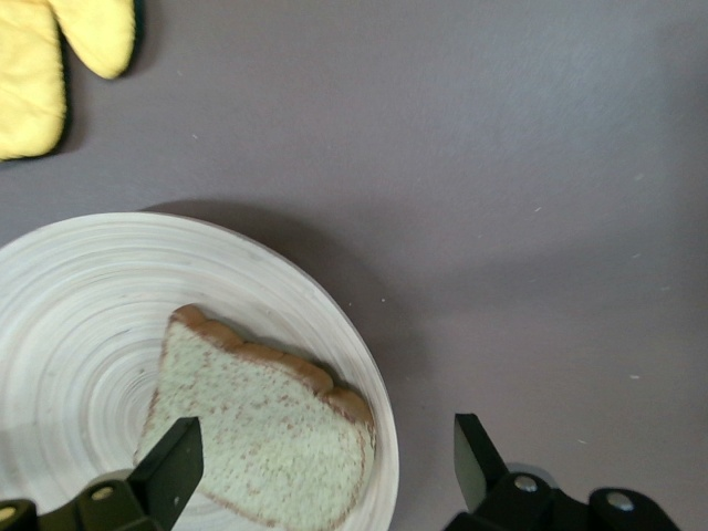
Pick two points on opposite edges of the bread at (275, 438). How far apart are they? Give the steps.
True size ~ 13.5 cm
Opposite edges: (158, 382), (366, 482)
Apparent size = sqrt((366 - 158)**2 + (482 - 382)**2) = 231 px
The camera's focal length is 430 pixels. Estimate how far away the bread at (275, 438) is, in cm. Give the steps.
Depth = focal length * true size / apparent size = 430 * 13.5 / 231 = 25.1 cm
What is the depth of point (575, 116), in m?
0.240
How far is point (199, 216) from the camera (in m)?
0.267
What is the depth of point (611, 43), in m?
0.231
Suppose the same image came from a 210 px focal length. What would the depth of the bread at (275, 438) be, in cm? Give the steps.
Depth = focal length * true size / apparent size = 210 * 13.5 / 231 = 12.3 cm
